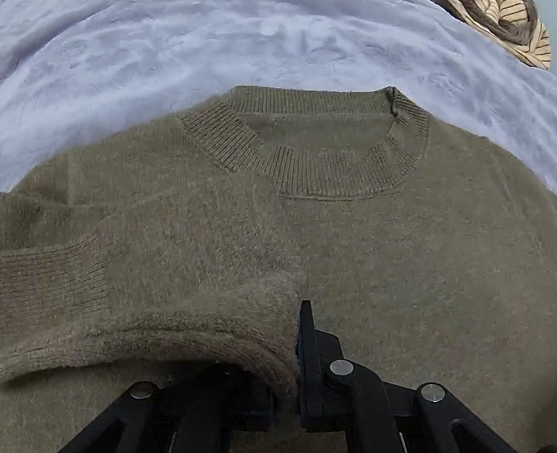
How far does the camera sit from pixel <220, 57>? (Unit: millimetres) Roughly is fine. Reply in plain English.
It's about 210 millimetres away.
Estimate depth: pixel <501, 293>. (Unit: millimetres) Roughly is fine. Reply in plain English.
Looks like 152 millimetres.
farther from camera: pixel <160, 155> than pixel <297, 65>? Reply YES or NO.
NO.
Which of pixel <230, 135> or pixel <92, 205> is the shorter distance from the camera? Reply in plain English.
I'd say pixel <92, 205>.
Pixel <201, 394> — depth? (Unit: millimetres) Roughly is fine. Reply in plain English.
I'd estimate 67 millimetres.
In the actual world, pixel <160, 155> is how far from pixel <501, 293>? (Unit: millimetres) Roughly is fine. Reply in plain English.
I'd say 239 millimetres.
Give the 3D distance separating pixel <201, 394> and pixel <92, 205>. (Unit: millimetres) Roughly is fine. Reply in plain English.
My estimate is 126 millimetres.
